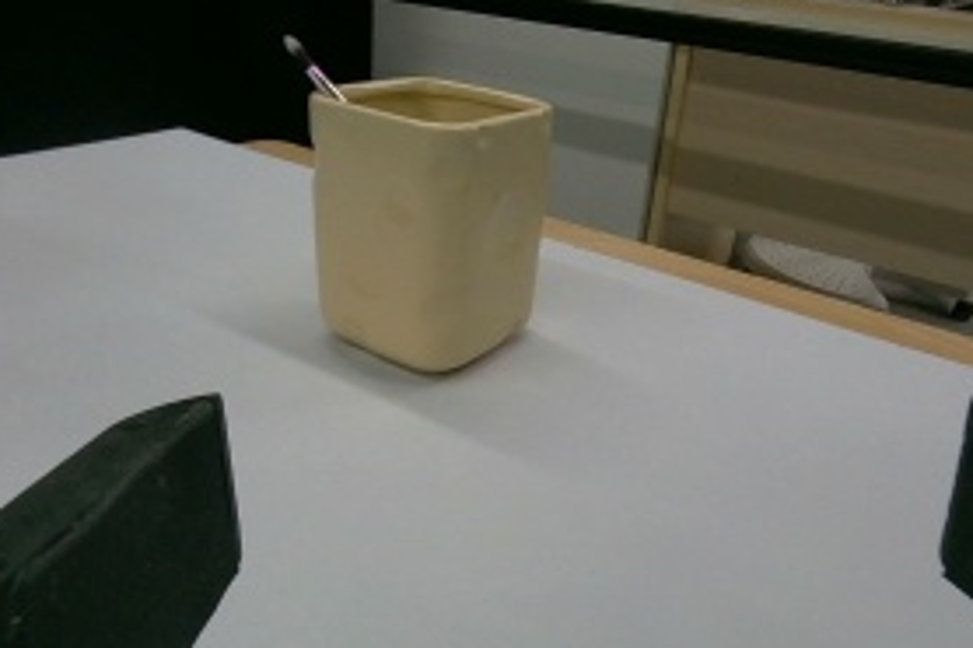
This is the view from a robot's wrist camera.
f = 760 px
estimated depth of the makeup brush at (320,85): 30 cm
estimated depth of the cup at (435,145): 28 cm
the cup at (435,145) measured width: 10 cm
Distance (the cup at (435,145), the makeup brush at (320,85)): 6 cm
